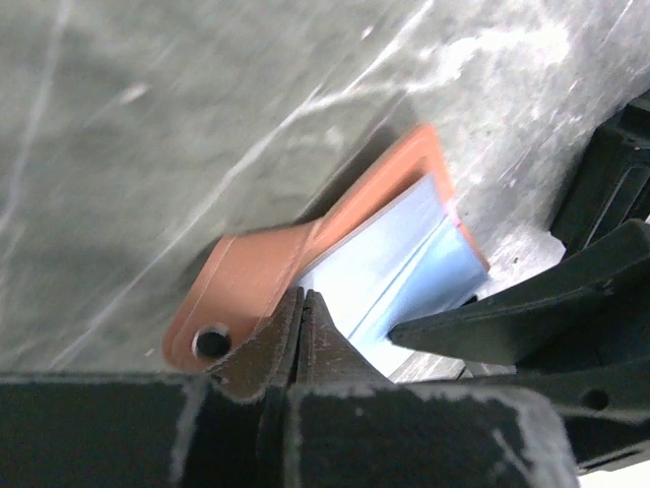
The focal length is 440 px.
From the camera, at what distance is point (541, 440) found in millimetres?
31

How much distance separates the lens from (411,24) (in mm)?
124

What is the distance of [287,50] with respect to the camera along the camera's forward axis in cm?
10.1

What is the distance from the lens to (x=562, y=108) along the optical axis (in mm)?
237

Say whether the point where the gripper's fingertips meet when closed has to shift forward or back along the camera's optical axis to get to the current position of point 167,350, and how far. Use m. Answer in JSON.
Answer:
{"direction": "back", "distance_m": 0.024}

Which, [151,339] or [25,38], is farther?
[151,339]

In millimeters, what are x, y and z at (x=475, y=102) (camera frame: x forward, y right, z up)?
(171, 59, 55)

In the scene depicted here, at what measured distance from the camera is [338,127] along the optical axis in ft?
0.414

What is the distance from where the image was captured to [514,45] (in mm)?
168

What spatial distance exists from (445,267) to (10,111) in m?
0.188

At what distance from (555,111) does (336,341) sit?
20.2 cm

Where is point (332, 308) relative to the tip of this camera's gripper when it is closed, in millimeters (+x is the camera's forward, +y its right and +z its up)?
(20, 9, -7)

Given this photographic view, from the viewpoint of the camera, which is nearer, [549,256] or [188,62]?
[188,62]

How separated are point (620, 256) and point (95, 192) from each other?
193 millimetres

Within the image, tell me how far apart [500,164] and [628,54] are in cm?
12.9

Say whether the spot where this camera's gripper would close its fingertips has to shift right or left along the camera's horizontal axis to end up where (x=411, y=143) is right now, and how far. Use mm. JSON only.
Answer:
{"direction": "right", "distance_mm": 35}

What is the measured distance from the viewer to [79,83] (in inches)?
2.99

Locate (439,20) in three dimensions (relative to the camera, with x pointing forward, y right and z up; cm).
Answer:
(13.1, 3.4, 6.7)

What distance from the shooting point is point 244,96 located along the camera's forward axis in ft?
0.327

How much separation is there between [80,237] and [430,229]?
0.135 meters

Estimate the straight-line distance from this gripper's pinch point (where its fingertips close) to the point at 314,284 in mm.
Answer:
6

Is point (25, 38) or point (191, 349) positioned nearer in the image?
point (25, 38)

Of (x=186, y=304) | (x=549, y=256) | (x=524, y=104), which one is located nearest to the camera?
(x=186, y=304)

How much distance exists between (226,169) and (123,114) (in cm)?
2.9

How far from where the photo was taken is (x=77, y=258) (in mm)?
93

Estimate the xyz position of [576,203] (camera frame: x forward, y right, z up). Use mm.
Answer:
(330, 190, 30)

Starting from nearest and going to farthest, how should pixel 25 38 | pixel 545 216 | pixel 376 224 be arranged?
pixel 25 38 < pixel 376 224 < pixel 545 216
